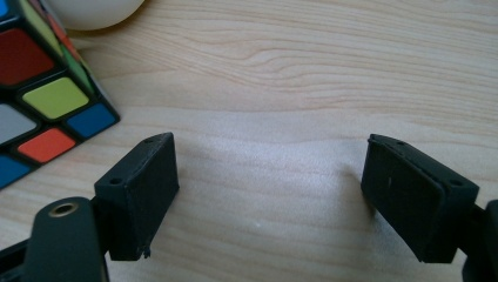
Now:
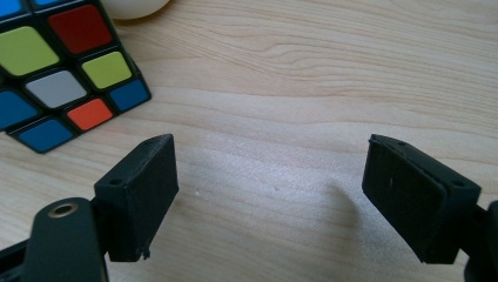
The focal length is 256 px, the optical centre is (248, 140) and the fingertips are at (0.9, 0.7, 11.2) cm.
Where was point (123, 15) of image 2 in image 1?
[88, 26]
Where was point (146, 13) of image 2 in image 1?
[113, 22]
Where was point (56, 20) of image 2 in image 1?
out of view
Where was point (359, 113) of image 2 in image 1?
[354, 127]
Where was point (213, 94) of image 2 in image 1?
[189, 112]
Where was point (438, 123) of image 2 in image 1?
[443, 136]
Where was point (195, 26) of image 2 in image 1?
[169, 33]
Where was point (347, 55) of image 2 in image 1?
[339, 60]
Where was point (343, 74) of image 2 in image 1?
[335, 82]
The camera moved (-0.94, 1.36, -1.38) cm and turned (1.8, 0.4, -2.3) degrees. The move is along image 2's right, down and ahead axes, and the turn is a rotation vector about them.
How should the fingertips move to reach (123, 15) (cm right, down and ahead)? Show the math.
Same point in image 1: (88, 26)
Lens distortion: small
With the camera's turn undone = (88, 26) rotated by (-1.8, -0.4, 2.3) degrees = (92, 29)
Parallax in x = 92 - 123 = -31 px
Pixels from centre = 92 - 248 = -156 px
Depth = (focal length * move right - pixels from centre * move ahead) / parallax = (256 * (-0.94) - (-156) * (-1.38)) / (-31) = (-240.64 - 215.28) / (-31) = -455.92 / (-31) = 14.7 cm
Right of the camera = (x - centre x) * depth / focal length = (123 - 248) * 14.7 / 256 = -7.2 cm
Down from the camera = (y - centre y) * depth / focal length = (15 - 140) * 14.7 / 256 = -7.2 cm
From the fingertips = (right, down, depth) - fingertips = (-7.2, -7.2, 14.7) - (0.9, 0.7, 11.2) = (-8.1, -7.9, 3.5) cm
If I closed now, would that point be between the fingertips? no
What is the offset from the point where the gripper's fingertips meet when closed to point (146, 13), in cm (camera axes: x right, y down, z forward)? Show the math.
Same point in image 1: (113, 22)
Lens distortion: small
With the camera's turn undone = (113, 22) rotated by (-1.8, -0.4, 2.3) degrees = (117, 26)
Parallax in x = 117 - 146 = -29 px
Pixels from centre = 117 - 248 = -131 px
Depth = (focal length * move right - pixels from centre * move ahead) / parallax = (256 * (-0.94) - (-131) * (-1.38)) / (-29) = (-240.64 - 180.78) / (-29) = -421.42 / (-29) = 14.5 cm
Right of the camera = (x - centre x) * depth / focal length = (146 - 248) * 14.5 / 256 = -5.8 cm
Down from the camera = (y - centre y) * depth / focal length = (13 - 140) * 14.5 / 256 = -7.2 cm
From the fingertips = (right, down, depth) - fingertips = (-5.8, -7.2, 14.5) - (0.9, 0.7, 11.2) = (-6.7, -7.9, 3.3) cm
If I closed now, would that point be between the fingertips? no
